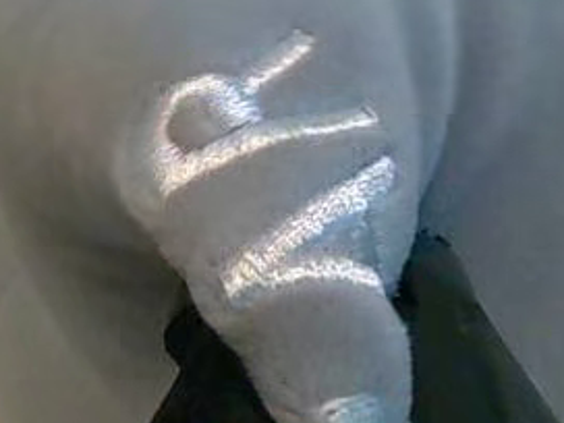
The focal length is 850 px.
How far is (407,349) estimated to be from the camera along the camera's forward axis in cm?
6.4

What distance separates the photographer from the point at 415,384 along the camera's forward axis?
62 millimetres

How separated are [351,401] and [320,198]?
0.02 m

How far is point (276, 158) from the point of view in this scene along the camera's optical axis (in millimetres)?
68

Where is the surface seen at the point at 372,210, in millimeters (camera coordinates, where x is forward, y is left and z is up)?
(69, -7, 0)

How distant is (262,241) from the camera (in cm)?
6.4

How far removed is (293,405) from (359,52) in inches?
1.61

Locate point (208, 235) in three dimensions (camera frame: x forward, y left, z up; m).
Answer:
(0.065, 0.006, -0.002)

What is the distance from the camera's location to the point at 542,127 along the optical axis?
0.356 ft

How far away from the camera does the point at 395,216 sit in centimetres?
7.1

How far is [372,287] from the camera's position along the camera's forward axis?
0.211ft

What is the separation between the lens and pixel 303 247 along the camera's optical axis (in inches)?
2.54

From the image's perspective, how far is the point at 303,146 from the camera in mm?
70

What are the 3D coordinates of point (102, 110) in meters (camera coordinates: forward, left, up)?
(0.081, 0.017, 0.009)
